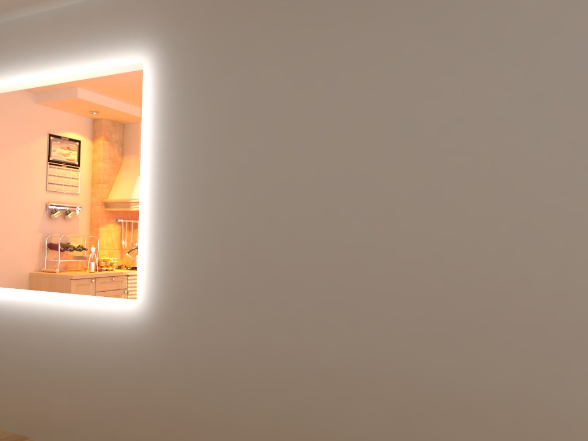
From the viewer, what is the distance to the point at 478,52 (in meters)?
2.10

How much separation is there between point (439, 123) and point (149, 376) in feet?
6.53

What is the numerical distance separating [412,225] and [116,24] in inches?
82.6

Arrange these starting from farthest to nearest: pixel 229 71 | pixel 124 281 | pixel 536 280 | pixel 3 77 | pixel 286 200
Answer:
pixel 124 281
pixel 3 77
pixel 229 71
pixel 286 200
pixel 536 280

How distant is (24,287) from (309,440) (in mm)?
3916

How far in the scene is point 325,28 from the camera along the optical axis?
7.88 feet

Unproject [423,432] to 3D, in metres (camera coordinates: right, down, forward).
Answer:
(0.54, 0.89, 2.13)

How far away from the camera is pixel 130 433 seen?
282 centimetres

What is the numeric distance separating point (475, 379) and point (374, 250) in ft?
2.18

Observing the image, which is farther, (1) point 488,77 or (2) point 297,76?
(2) point 297,76

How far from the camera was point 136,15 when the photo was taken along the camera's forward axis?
2.92 m

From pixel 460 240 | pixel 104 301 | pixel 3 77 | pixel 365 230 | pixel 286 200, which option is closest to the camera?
pixel 460 240

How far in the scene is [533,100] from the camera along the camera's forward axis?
6.56 ft

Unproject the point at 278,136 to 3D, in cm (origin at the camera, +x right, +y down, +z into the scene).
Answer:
(-8, -41, 249)

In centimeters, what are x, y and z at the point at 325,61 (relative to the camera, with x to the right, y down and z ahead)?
(15, -75, 240)

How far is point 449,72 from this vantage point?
2.14 meters

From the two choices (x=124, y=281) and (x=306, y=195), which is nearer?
(x=306, y=195)

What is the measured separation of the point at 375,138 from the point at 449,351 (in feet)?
3.15

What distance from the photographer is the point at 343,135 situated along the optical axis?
234 cm

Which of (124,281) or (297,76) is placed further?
(124,281)

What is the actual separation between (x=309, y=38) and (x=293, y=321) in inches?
53.2

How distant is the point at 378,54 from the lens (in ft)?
7.49

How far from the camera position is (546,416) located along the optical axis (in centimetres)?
194
